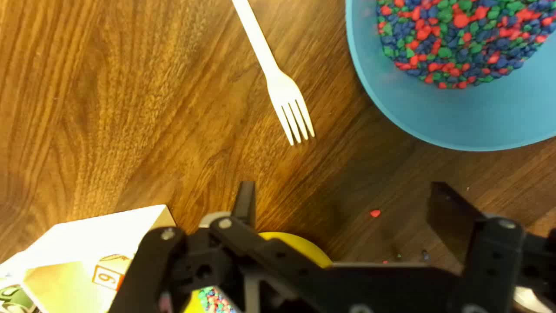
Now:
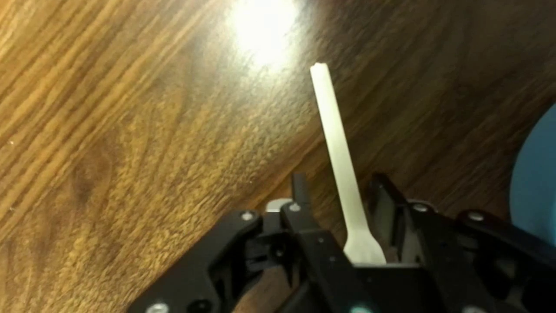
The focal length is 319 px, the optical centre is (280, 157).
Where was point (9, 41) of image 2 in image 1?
out of view
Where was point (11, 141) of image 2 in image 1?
[38, 52]
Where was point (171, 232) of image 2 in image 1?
[155, 96]
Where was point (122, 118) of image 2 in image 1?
[98, 21]
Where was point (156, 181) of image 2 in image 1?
[134, 62]
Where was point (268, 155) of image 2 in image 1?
[201, 28]
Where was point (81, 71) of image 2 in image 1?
out of view
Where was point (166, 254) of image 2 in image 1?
[156, 111]
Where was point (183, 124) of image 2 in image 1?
[138, 16]
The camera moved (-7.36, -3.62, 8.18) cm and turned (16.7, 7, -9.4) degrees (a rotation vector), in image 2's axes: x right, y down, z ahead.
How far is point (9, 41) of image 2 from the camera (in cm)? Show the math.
In image 1: out of view, so can't triangulate
Estimated depth ≈ 16.7 cm
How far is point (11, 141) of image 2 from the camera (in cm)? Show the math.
In image 1: (38, 52)
Lens distortion: small
Corrected for the turn = (38, 52) rotated by (-16.7, -7, 9.4) degrees = (5, 101)
Shift in y = 101 - 141 = -40 px
Pixels from centre = 101 - 157 = -56 px
Depth = (focal length × move down - pixels from centre × move ahead) / shift = (319 × (-3.62) - (-56) × 8.18) / (-40) = (-1154.78 - (-458.08)) / (-40) = -696.7 / (-40) = 17.4 cm
